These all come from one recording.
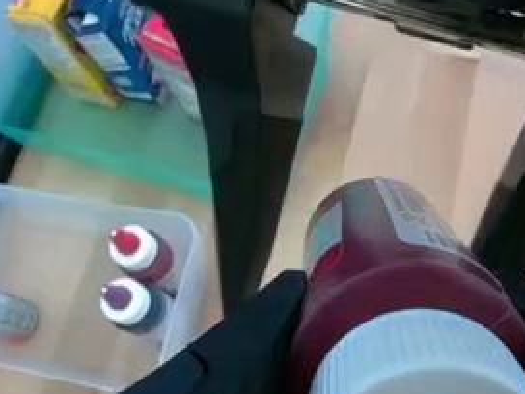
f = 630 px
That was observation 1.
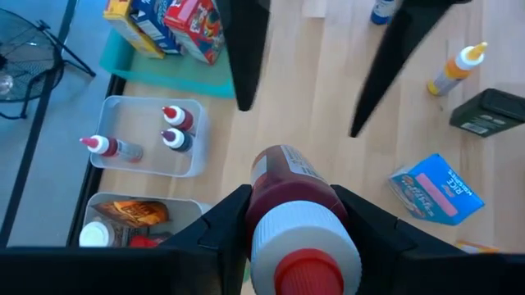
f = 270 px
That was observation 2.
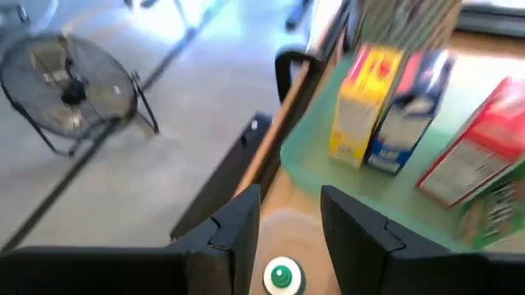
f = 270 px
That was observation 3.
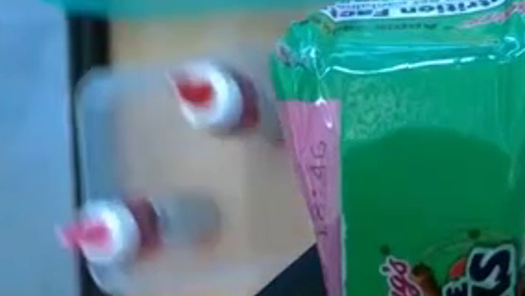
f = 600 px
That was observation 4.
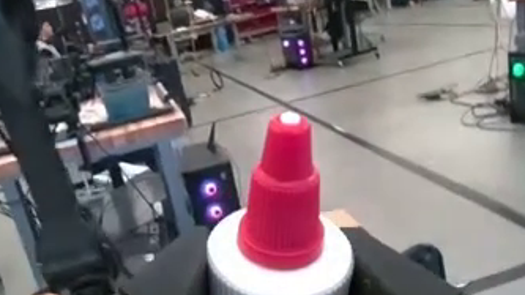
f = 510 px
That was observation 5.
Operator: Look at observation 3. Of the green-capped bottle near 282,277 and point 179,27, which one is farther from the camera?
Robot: Point 179,27
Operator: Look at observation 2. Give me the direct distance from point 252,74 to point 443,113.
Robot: 421 mm
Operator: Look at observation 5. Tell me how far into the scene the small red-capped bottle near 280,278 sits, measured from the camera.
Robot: 84 mm
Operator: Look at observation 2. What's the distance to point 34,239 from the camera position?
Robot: 1456 mm
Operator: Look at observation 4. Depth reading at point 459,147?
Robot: 63 mm
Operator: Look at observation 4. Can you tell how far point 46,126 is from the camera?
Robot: 1526 mm
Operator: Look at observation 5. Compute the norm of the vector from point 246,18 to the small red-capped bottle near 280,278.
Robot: 6643 mm
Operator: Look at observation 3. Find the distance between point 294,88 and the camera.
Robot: 399 mm
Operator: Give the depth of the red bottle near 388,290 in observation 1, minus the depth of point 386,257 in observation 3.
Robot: 20 mm
